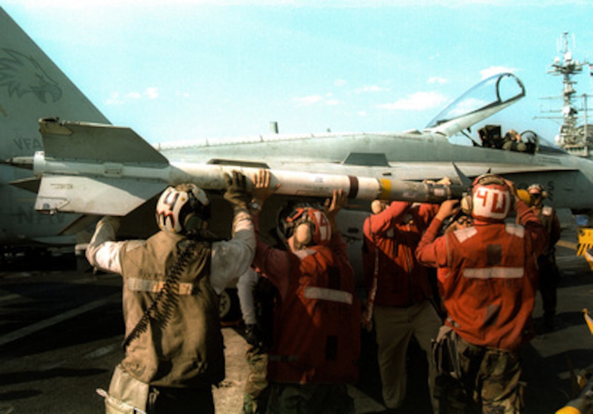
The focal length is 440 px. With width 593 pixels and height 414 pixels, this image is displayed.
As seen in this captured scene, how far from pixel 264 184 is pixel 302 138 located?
4958mm

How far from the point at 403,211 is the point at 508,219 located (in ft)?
15.8

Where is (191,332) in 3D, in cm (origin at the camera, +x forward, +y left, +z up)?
(232, 56, -66)

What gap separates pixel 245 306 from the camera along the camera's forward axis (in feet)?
13.4

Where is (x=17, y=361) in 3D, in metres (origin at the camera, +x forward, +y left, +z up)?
(5.48, 3.50, -1.93)

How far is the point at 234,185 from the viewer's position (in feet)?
9.21

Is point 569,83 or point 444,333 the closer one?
point 444,333

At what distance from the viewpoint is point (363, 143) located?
26.0ft

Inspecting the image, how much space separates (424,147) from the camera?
8.26m

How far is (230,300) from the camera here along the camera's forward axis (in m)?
6.54

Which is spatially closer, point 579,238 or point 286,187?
point 286,187

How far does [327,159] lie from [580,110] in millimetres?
55766

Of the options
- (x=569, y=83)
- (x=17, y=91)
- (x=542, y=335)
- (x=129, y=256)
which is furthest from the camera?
(x=569, y=83)

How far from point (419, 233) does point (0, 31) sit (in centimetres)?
1096

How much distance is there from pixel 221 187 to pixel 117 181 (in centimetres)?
107

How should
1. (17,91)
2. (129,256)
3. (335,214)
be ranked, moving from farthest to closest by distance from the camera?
(17,91), (335,214), (129,256)

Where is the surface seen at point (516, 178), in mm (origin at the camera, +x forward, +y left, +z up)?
(8312, -4176, 549)

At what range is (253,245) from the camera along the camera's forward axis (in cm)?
258

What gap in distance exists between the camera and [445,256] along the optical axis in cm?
307

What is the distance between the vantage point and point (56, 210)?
4.30 m

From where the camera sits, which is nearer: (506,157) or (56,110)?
(506,157)

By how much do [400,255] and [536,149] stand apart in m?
6.32

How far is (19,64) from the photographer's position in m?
10.4
